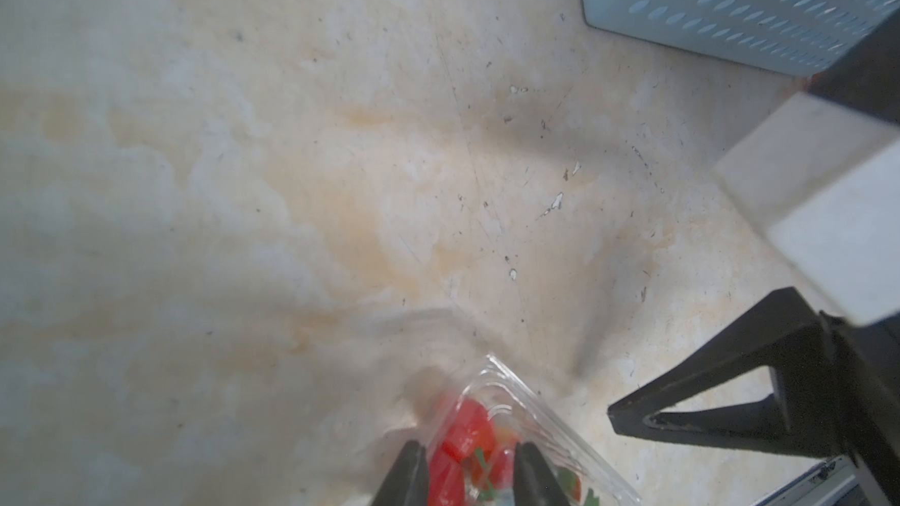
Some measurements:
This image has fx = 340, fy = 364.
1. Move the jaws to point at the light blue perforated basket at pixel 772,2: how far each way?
158 mm to the right, 115 mm up
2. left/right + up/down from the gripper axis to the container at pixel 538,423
36 mm to the right, 40 mm down
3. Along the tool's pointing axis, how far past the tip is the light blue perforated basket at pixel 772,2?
roughly 143 mm
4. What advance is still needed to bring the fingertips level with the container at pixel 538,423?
roughly 39 mm
